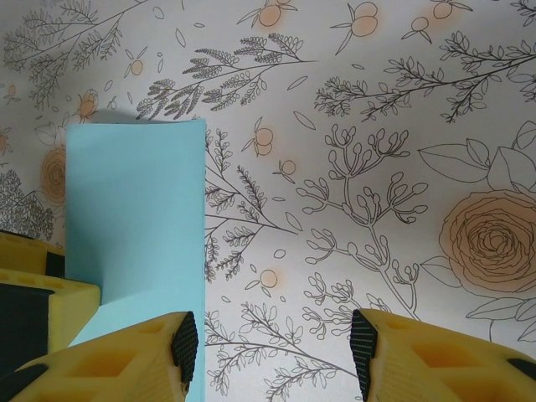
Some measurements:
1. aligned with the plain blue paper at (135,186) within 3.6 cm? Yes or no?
no
